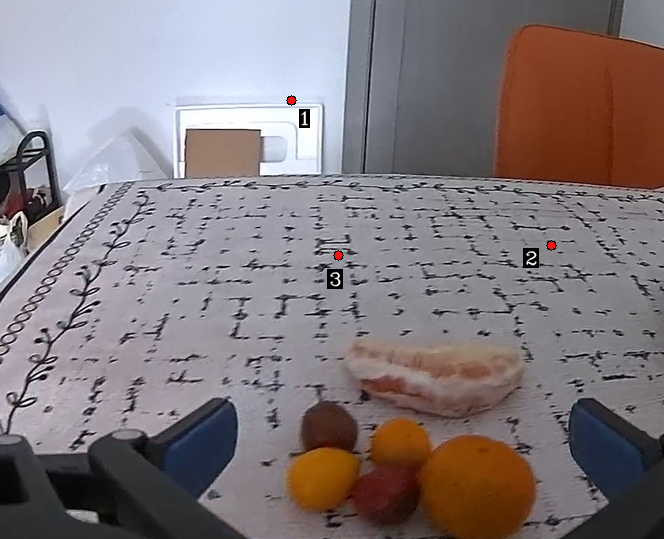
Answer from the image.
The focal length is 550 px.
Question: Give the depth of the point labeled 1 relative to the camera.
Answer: 162.3 cm.

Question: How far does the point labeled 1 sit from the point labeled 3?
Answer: 135.8 cm.

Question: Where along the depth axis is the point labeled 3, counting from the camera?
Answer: 36.9 cm.

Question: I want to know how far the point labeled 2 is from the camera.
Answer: 38.5 cm.

